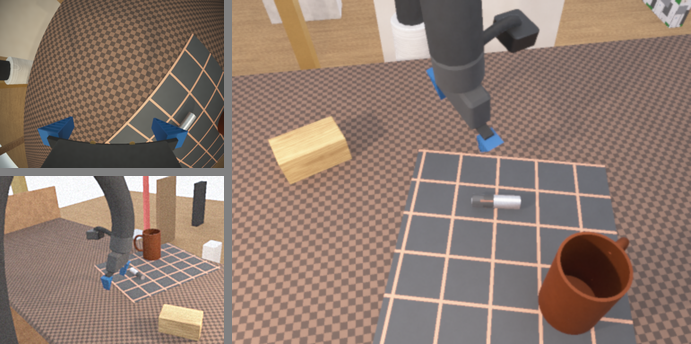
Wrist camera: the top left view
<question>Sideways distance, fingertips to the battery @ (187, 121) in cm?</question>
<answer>Something like 13.0 cm right.</answer>
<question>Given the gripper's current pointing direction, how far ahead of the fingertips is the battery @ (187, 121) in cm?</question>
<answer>Something like 0.8 cm.</answer>
